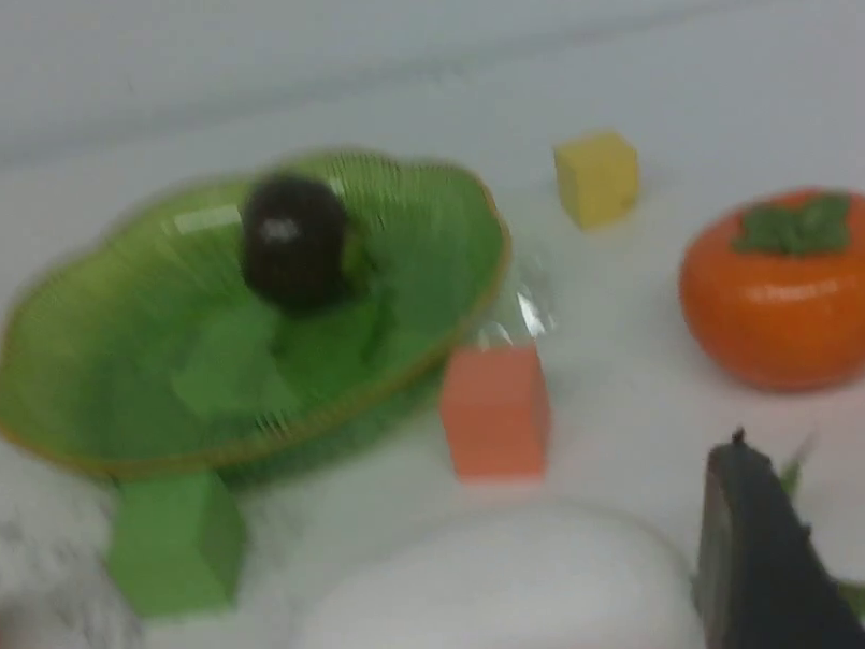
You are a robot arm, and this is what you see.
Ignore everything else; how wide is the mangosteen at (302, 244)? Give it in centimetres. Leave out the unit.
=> 5.7
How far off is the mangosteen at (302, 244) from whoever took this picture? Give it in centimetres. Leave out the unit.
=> 46.9
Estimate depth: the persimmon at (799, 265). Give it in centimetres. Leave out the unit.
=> 35.4
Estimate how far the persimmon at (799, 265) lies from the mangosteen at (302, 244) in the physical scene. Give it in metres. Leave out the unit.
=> 0.230
